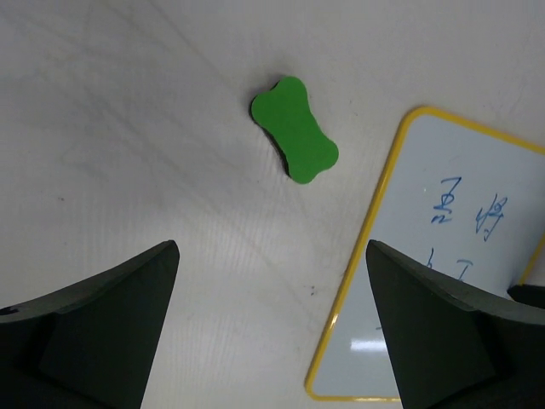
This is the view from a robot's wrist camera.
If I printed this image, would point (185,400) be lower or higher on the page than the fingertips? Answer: Point (185,400) is lower in the image.
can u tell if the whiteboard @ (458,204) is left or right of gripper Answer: Right for the whiteboard @ (458,204).
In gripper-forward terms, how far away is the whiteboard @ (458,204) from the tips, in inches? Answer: That'd be 4.7 inches.
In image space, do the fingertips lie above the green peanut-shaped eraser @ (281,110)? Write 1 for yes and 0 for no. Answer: 0.
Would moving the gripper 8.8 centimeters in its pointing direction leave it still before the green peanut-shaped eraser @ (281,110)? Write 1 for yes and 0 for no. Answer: 1
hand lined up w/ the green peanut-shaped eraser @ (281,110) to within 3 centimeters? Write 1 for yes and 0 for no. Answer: 1
